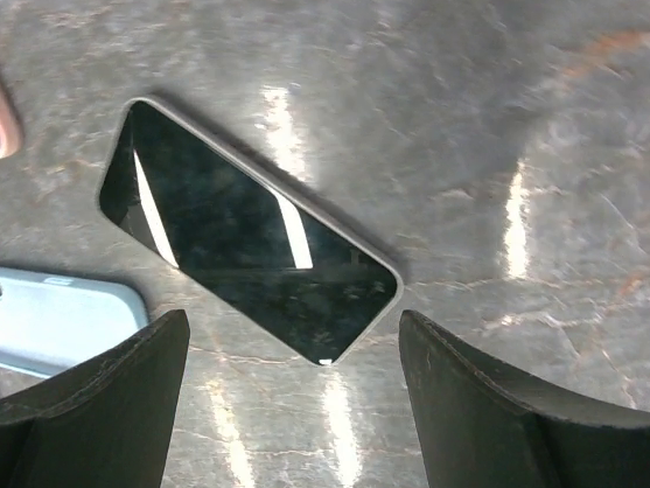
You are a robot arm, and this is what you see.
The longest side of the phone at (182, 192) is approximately 144 mm.
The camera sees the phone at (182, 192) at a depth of 209 mm.
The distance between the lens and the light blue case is 292 mm.
